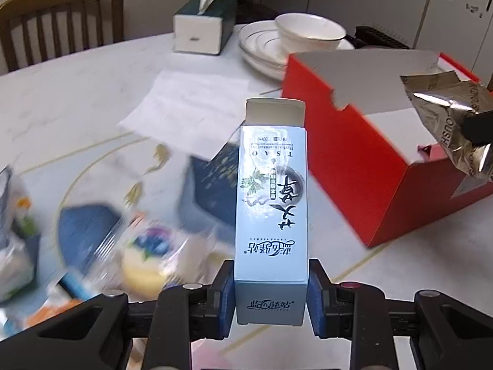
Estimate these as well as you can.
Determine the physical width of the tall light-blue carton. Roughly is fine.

3 cm

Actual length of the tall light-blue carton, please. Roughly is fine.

10 cm

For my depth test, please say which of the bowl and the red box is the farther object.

the bowl

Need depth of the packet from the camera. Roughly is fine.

21 cm

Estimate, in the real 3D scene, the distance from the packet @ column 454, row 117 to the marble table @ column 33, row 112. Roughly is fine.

52 cm

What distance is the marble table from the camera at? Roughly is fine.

44 cm

